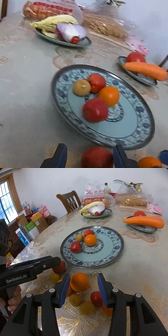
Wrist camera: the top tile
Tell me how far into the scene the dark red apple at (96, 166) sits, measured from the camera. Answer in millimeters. approximately 98 mm
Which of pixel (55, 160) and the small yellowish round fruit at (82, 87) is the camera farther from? the small yellowish round fruit at (82, 87)
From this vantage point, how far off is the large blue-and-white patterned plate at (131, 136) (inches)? approximately 6.6 in
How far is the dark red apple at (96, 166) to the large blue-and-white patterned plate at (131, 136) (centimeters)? approximately 8.9 cm
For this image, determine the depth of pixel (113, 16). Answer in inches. approximately 27.1 in
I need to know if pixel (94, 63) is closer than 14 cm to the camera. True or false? false
